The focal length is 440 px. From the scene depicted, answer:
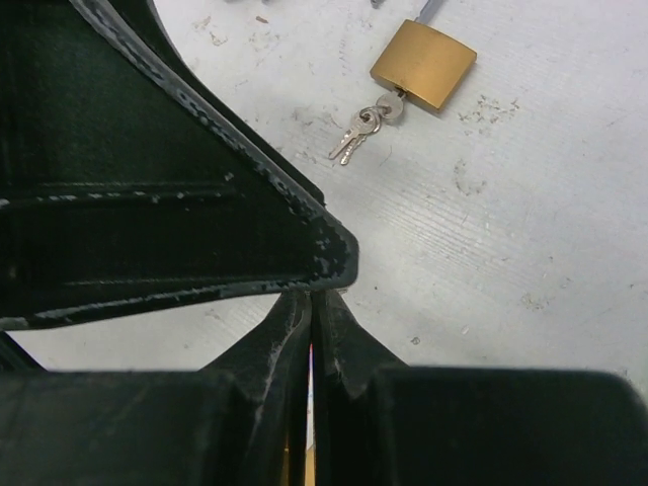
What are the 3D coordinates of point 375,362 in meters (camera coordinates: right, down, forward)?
(0.010, 0.023, 0.083)

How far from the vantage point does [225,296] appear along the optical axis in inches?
3.91

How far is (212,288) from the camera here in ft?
0.322

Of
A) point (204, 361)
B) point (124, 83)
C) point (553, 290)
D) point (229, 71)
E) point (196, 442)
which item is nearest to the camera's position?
point (196, 442)

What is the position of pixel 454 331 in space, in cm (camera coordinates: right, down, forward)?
(8.4, 5.7, 28.3)

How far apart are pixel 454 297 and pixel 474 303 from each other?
1.3 centimetres

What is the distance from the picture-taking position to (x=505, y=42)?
0.968 ft

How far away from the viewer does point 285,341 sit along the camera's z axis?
0.095 m

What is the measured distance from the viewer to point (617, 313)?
25.9 cm

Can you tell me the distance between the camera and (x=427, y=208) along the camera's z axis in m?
0.297

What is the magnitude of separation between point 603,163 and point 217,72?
28.9 cm

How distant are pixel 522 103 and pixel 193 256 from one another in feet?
0.869

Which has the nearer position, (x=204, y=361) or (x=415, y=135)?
(x=415, y=135)

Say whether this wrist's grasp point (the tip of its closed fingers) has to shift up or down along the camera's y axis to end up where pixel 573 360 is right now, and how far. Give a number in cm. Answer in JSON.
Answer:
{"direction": "down", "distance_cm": 5.3}

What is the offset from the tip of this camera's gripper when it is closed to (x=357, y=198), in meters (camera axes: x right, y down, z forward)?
(0.028, -0.049, 0.162)

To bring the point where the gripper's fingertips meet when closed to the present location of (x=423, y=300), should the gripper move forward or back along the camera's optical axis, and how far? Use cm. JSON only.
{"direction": "forward", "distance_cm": 14.2}

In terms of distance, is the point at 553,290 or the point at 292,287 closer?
the point at 292,287

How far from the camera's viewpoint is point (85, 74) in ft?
0.282

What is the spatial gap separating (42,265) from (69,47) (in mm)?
45

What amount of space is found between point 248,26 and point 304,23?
0.158ft

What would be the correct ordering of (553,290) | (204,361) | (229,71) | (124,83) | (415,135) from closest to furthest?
(124,83)
(553,290)
(415,135)
(204,361)
(229,71)

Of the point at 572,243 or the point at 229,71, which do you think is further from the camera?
the point at 229,71

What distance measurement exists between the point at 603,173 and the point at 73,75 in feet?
0.944

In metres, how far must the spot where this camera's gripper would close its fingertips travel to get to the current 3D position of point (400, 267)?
0.159

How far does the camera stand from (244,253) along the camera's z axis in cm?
10.0

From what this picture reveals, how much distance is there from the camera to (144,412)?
3.2cm

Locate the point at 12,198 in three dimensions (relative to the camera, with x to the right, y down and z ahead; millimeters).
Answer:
(-61, -9, 85)
